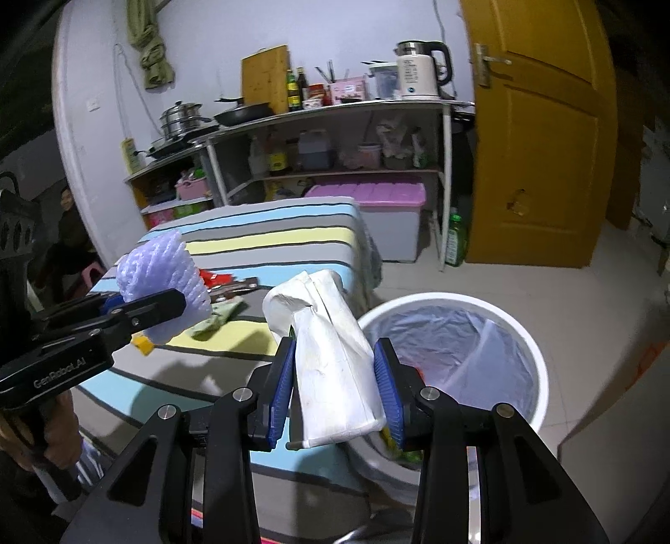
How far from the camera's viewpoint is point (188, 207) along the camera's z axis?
4.045 ft

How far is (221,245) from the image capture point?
434mm

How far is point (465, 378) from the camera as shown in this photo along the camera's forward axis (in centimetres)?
32.7

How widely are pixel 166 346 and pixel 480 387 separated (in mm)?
415

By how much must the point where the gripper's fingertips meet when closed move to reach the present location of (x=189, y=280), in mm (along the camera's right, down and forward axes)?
(-92, -37, 16)

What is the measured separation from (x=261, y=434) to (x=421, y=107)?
102.2cm

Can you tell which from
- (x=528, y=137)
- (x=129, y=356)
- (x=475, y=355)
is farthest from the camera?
(x=528, y=137)

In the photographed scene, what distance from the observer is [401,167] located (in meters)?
1.094

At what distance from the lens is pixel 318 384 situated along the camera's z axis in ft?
0.319

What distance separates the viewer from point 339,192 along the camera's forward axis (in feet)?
3.679

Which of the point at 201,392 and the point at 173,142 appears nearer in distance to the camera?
the point at 201,392

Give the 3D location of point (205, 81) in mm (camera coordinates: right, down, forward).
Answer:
(-813, -1275, 1118)

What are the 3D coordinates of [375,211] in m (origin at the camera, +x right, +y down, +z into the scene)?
(0.173, -0.284, 1.018)

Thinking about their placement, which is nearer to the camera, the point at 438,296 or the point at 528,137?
the point at 438,296

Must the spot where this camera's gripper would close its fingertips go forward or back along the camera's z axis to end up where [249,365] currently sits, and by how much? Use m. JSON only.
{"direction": "forward", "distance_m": 0.095}

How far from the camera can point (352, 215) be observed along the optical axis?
1.524 feet

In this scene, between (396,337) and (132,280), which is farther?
(396,337)

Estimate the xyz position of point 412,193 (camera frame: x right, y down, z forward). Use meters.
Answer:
(0.335, -0.371, 1.011)

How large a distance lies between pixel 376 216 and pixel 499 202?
1.780ft

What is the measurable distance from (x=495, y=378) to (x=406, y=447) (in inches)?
11.70

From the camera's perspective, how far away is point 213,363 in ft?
0.757

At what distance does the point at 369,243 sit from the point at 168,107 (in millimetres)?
1828

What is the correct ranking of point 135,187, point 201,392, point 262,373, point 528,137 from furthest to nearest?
point 135,187
point 528,137
point 201,392
point 262,373

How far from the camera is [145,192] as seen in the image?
1.264 meters

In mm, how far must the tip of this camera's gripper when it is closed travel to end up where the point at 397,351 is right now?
261

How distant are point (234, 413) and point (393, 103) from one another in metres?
0.937

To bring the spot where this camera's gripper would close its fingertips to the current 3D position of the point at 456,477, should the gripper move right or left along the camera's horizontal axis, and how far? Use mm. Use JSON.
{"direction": "right", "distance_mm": 28}
